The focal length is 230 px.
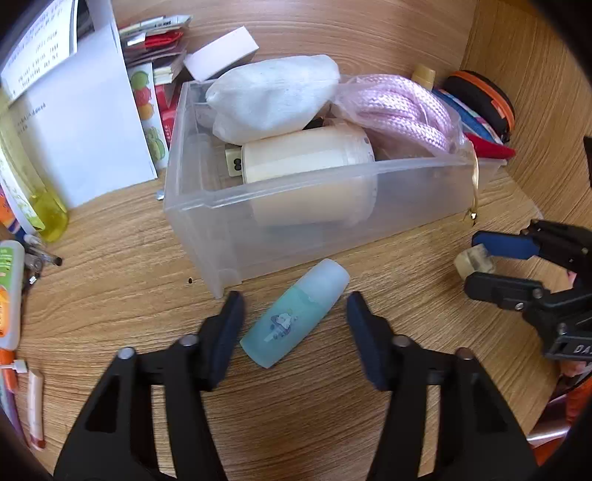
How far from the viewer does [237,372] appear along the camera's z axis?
0.329 feet

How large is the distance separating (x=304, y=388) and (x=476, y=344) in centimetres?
12.4

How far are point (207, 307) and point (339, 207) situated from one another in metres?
0.09

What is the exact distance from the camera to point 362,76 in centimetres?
8.5

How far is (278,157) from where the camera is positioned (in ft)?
0.35

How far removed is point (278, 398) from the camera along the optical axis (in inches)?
3.70

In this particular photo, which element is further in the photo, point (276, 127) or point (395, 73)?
point (395, 73)

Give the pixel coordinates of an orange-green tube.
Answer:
(7, 296)

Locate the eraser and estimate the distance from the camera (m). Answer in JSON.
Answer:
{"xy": [474, 259], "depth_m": 0.110}

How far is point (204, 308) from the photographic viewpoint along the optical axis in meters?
0.12

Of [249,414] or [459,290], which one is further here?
[459,290]

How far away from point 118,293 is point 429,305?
8.19 inches

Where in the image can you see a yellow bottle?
(33,192)

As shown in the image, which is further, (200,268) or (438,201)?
(438,201)

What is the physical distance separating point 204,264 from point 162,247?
0.07 meters

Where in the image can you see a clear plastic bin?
(333, 207)

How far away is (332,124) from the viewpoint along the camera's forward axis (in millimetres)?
112

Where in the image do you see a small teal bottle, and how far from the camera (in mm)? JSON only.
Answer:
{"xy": [296, 318], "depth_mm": 108}

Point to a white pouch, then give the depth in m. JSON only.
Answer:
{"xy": [274, 96], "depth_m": 0.087}

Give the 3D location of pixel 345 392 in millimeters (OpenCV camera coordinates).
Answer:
(26, 79, 97)

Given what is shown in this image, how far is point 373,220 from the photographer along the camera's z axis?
12.6 cm

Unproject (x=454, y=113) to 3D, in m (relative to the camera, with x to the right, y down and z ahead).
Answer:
(0.080, -0.064, 0.081)

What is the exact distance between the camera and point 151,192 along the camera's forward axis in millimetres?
170
